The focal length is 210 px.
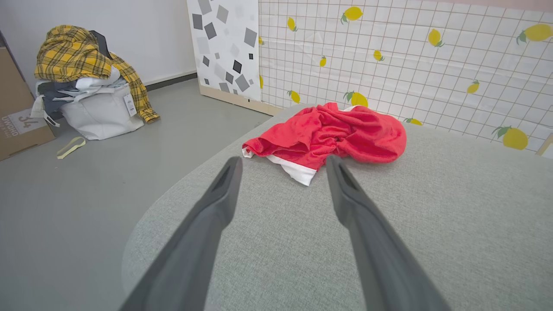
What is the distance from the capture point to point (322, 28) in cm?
94.1

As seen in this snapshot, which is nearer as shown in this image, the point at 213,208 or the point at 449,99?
the point at 213,208

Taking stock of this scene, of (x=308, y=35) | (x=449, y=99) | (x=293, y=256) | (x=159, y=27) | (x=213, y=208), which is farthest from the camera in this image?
(x=159, y=27)

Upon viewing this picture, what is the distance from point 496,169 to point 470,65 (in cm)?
62.8

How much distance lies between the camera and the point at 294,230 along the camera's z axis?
241 millimetres

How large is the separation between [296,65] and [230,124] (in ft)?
1.660

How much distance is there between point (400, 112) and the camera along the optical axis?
926 mm

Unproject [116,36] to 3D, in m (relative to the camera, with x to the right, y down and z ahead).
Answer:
(-1.076, -0.736, 1.378)

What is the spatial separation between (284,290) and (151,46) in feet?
6.268

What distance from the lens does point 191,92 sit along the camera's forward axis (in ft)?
5.631

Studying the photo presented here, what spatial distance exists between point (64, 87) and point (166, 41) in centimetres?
92.7

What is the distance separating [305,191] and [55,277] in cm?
78.4

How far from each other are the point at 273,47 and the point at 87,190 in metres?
1.068

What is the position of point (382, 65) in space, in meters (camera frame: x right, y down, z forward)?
(0.446, -0.342, 0.882)

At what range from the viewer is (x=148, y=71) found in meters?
1.636

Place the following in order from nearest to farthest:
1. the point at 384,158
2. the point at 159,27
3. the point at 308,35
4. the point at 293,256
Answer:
1. the point at 293,256
2. the point at 384,158
3. the point at 308,35
4. the point at 159,27

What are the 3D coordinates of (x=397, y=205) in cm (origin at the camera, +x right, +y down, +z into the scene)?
(15.2, 7.5, 26.2)

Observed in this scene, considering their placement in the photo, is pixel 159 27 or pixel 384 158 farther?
pixel 159 27

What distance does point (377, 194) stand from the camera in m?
0.278

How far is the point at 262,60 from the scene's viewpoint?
46.54 inches

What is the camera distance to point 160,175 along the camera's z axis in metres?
0.904

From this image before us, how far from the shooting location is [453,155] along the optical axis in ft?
1.159

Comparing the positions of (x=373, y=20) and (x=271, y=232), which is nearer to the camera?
(x=271, y=232)
